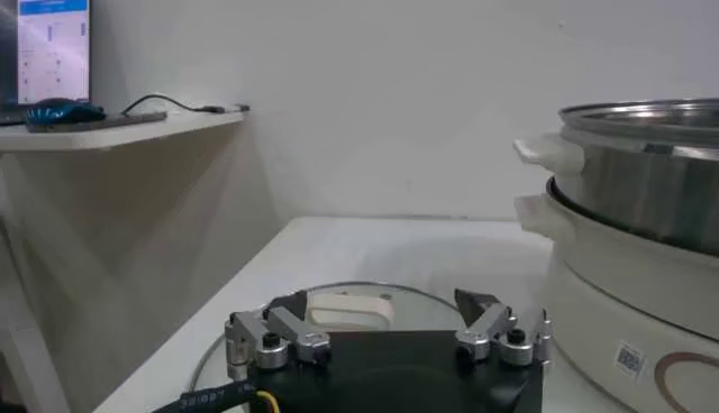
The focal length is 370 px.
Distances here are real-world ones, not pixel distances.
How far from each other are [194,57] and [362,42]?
1.062 ft

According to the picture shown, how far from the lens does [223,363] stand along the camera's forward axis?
1.161 ft

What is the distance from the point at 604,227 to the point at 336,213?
0.52 m

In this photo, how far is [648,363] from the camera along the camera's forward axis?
255 mm

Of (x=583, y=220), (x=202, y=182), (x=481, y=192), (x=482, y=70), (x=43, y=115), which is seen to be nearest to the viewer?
(x=583, y=220)

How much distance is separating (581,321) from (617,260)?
0.07 meters

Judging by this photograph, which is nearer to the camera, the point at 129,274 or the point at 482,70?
the point at 482,70

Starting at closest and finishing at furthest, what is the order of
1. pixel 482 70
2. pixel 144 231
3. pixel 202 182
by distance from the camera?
pixel 482 70, pixel 202 182, pixel 144 231

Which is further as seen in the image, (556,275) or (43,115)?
(43,115)

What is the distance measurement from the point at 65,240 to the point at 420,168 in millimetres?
867

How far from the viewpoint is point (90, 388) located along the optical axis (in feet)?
3.44

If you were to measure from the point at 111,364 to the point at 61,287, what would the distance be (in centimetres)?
24.5

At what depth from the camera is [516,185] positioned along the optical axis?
0.65 m

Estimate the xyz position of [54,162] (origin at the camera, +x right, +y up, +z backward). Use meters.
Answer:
(-0.695, 0.108, -0.822)

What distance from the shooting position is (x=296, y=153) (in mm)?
712

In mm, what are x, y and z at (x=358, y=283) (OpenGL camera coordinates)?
(-5, -95, -477)

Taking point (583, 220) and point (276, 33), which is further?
point (276, 33)

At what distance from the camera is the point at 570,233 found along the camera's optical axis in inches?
11.90

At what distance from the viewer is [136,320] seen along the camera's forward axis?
0.93 meters

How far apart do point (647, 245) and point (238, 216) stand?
70.2cm

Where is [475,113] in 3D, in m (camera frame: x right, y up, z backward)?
(0.192, 0.164, -0.628)

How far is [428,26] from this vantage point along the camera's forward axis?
0.60 m

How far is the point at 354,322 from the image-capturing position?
1.039 feet
